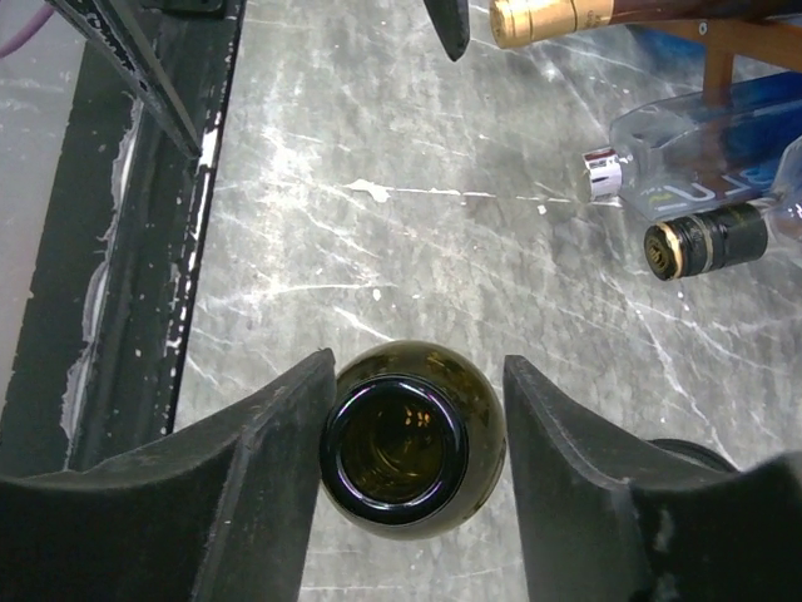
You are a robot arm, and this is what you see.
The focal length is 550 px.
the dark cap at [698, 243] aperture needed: 2.7 cm
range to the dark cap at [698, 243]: 25.0 cm
